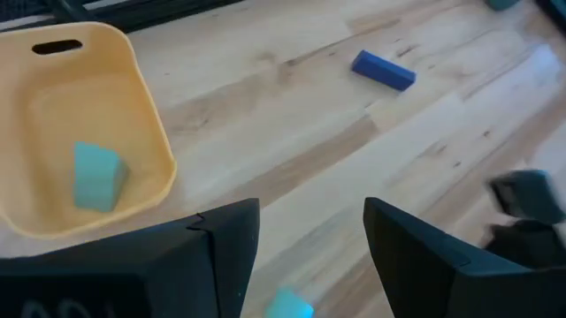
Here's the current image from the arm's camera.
- Which way should the yellow tray at [75, 95] slide to reach the nearer side edge of the photo, left or right?
- Left.
- If the yellow tray at [75, 95] slid sideways at a constant speed, which way, left or right, would get it out of the photo later?
- Right.
- From the camera's view, which side of the gripper, left or right, is the same side the light cyan block at [101, 169] is on?
- Left.
